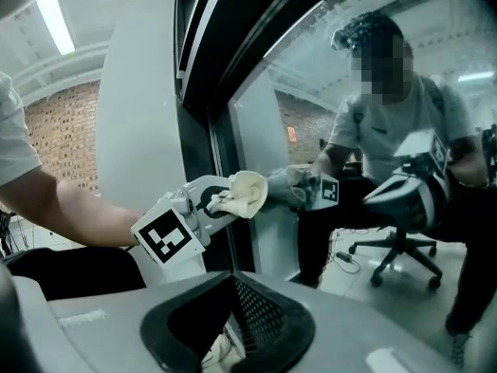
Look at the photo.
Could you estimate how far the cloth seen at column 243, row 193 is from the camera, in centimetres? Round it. Roughly 23 centimetres.
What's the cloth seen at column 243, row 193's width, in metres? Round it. Roughly 0.08 metres.
